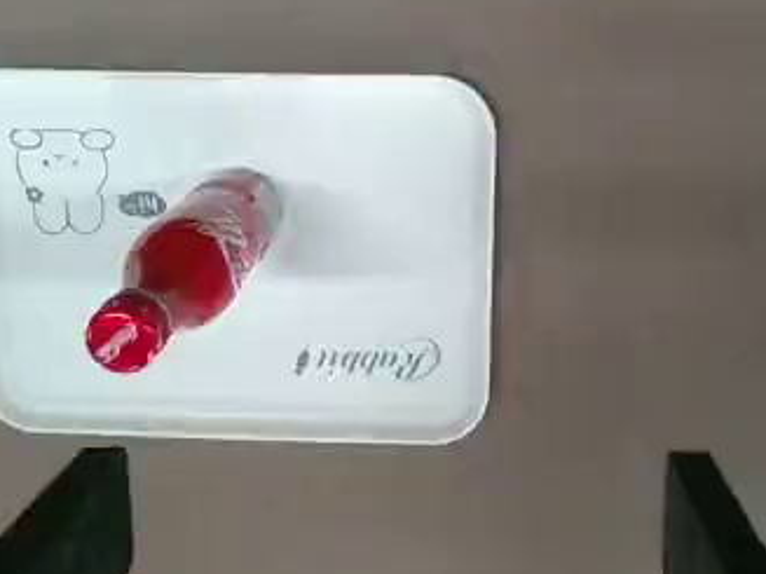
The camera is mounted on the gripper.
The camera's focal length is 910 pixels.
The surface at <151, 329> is 18 centimeters above the table.
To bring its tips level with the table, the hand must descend 36 centimeters.
